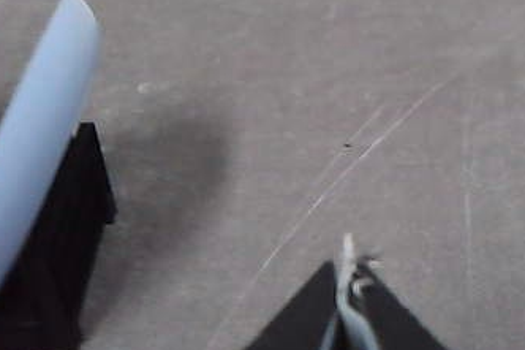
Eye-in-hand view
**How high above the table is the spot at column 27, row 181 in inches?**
5.4

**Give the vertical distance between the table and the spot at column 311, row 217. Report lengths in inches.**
0.0

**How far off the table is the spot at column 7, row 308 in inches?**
1.1

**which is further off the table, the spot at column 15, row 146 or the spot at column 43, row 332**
spot at column 15, row 146

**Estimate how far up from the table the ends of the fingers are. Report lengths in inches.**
9.7

